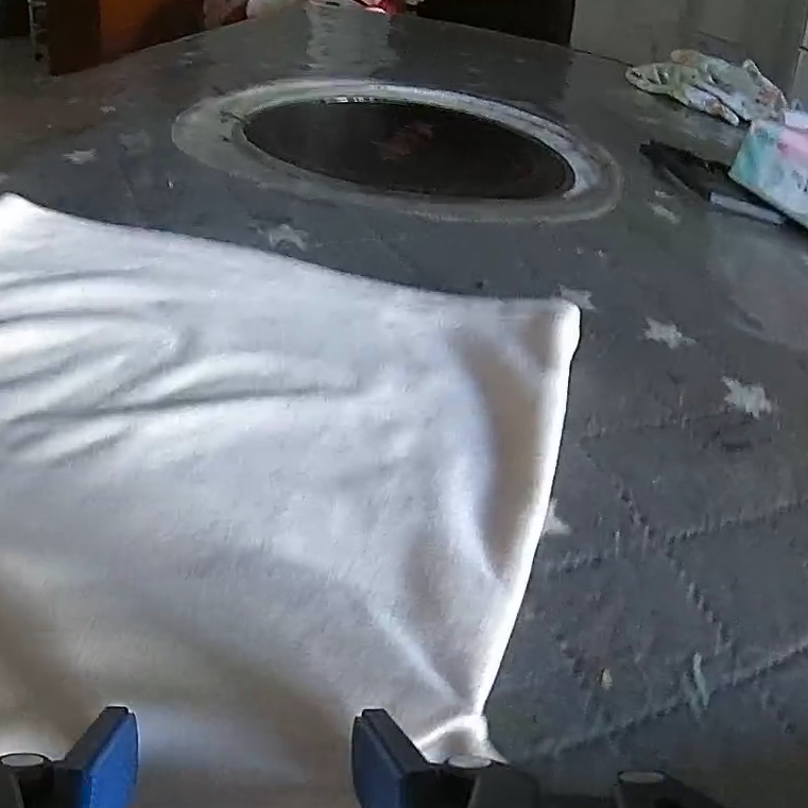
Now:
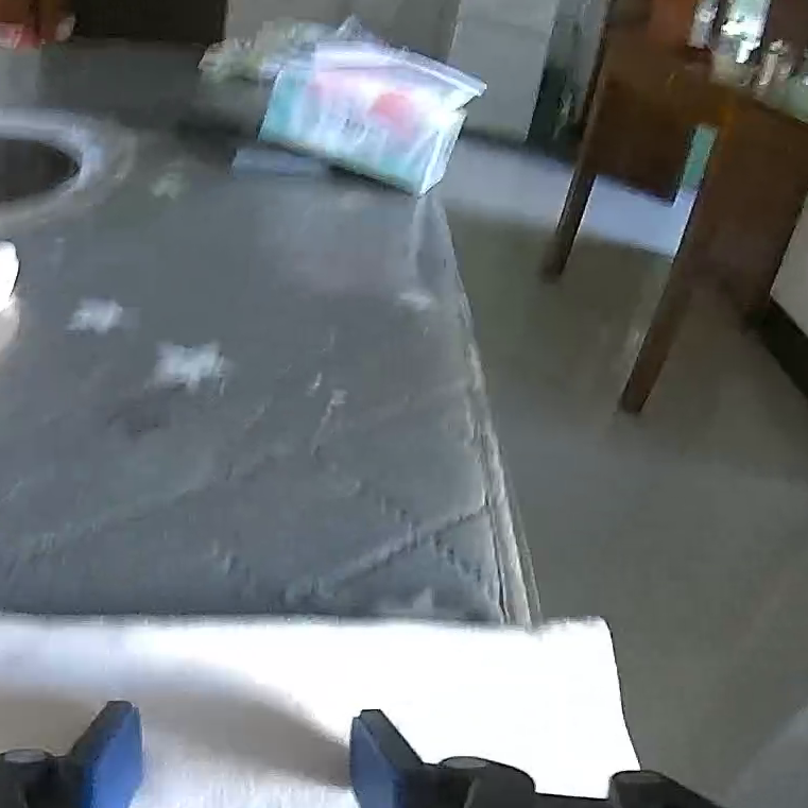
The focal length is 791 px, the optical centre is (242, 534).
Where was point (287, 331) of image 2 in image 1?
[803, 381]
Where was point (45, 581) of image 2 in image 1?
[702, 564]
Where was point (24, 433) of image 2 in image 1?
[644, 428]
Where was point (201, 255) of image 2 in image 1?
[714, 288]
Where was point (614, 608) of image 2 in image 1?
out of view
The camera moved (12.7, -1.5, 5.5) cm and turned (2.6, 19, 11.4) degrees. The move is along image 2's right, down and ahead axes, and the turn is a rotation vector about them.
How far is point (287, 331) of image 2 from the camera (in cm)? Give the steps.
In image 1: (803, 381)
Lens distortion: too large to triangulate
Depth: about 34.7 cm
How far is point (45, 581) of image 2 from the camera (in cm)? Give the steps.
In image 1: (702, 564)
Lens distortion: too large to triangulate
Depth: about 21.9 cm
